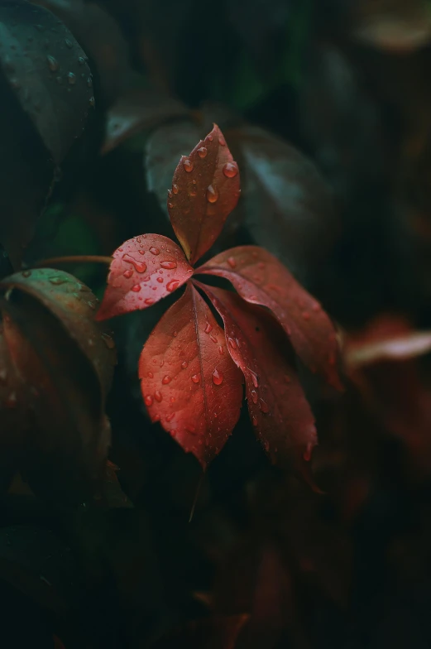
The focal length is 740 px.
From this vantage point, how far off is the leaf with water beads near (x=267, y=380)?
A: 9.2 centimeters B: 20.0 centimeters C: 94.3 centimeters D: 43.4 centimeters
B: 20.0 centimeters
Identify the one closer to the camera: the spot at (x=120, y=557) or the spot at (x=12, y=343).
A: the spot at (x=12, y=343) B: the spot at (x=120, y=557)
A: the spot at (x=12, y=343)
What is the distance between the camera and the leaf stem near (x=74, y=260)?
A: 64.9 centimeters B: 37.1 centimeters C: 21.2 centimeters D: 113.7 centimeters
C: 21.2 centimeters
